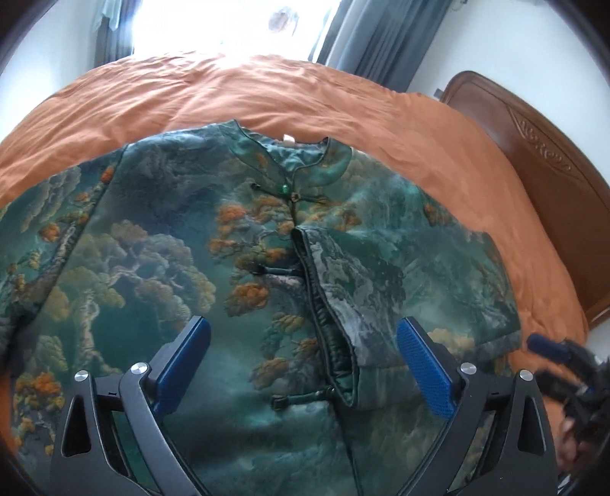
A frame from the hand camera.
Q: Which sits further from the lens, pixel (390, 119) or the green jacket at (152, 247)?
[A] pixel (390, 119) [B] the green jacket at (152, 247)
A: [A]
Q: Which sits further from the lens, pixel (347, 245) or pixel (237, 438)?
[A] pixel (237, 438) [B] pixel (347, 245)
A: [B]
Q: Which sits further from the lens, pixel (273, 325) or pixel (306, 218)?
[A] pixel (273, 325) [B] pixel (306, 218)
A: [B]
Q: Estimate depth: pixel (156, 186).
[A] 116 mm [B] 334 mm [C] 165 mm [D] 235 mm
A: [C]
